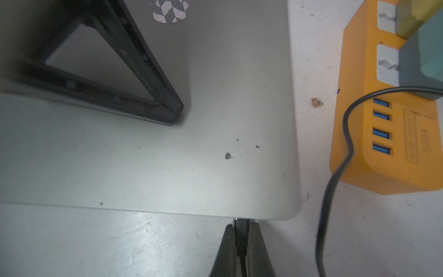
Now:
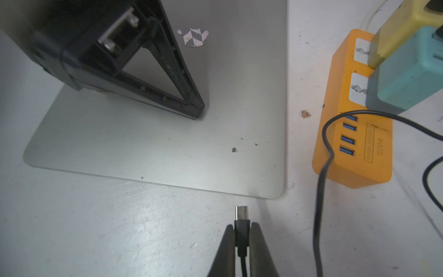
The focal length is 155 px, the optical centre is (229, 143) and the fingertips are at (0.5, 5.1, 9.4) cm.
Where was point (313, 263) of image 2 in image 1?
out of view
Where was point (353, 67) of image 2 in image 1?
[378, 37]
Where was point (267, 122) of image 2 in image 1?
[269, 116]
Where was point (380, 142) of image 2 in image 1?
[425, 134]
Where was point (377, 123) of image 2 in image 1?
[417, 108]
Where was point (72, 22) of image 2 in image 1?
out of view
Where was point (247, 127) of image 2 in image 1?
[243, 124]
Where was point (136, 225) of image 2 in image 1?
[97, 269]
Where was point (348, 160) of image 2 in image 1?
[385, 162]
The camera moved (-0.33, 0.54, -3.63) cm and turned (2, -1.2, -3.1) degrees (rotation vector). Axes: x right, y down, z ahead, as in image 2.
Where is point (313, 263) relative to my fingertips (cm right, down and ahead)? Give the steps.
Same point in image 1: out of view, so can't triangulate
Estimated depth ≈ 12.4 cm
Right of the camera ≈ 6.6 cm
Down from the camera ≈ 9.0 cm
From the fingertips = (right, down, depth) - fingertips = (6.6, 9.0, 12.4) - (0.5, 5.1, 9.4) = (6.1, 3.9, 3.0) cm
Between the fingers? no
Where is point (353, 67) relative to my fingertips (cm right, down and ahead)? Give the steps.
Same point in image 1: (378, 37)
Lens distortion: small
With the camera's turn undone = (378, 37) rotated by (-2, 1.2, 3.1) degrees = (386, 51)
Shift in x = 386 - 353 = 33 px
Pixels from centre = 386 - 229 = 157 px
Depth = (focal length * move right - pixels from centre * move ahead) / shift = (155 * (-0.33) - 157 * (-3.63)) / 33 = (-51.15 - (-569.91)) / 33 = 518.76 / 33 = 15.7 cm
Right of the camera ≈ 12.5 cm
Down from the camera ≈ -7.2 cm
From the fingertips = (right, down, depth) - fingertips = (12.5, -7.2, 15.7) - (0.5, 5.1, 9.4) = (12.0, -12.3, 6.3) cm
Between the fingers? no
